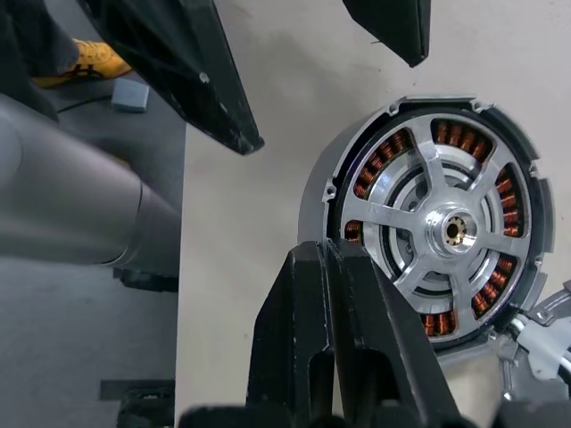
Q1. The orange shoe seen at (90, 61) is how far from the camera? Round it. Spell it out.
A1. seventy-eight centimetres

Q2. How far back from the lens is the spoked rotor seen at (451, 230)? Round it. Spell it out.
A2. twelve centimetres

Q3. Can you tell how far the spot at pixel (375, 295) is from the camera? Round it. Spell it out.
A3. seven centimetres

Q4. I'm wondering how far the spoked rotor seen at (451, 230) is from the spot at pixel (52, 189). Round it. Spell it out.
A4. twenty-three centimetres

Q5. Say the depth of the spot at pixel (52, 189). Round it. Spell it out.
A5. twenty-two centimetres

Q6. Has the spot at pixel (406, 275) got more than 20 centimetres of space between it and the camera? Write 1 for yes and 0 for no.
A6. 0

